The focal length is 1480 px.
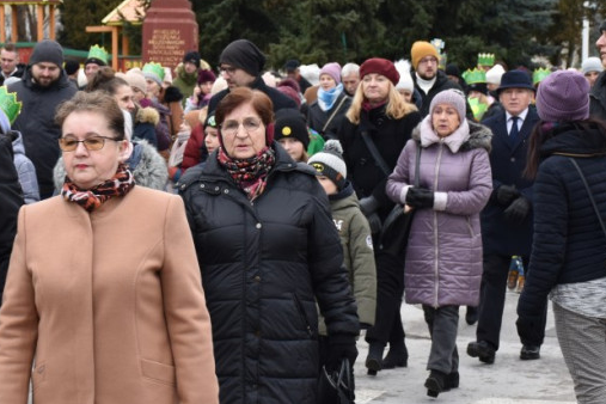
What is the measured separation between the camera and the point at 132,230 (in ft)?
15.4

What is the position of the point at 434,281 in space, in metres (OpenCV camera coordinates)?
(0.87, 0.53, 9.98)

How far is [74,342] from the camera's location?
460cm

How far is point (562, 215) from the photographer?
6877 millimetres

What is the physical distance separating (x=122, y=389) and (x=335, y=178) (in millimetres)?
4140

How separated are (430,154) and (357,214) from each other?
155 cm

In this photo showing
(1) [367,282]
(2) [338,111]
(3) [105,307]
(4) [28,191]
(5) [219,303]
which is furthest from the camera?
(2) [338,111]

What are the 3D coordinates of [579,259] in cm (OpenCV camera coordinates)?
(125, 26, 686)

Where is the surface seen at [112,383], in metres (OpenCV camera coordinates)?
(-0.60, 0.57, 4.64)

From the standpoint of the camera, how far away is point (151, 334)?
4699 mm

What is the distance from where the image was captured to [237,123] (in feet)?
19.4

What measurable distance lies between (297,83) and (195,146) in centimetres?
758

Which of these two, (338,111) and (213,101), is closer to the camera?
(213,101)

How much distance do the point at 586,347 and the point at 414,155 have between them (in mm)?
3475

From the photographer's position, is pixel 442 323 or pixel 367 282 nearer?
pixel 367 282

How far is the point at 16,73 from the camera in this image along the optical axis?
1798 centimetres

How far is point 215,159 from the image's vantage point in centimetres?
599

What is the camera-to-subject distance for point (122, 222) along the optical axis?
4692 millimetres

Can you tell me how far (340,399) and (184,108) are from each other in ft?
38.1

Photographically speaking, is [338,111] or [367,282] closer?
[367,282]

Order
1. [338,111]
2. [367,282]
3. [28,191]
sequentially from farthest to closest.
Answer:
[338,111], [28,191], [367,282]

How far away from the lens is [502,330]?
12504mm

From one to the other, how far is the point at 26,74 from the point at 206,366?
8208mm
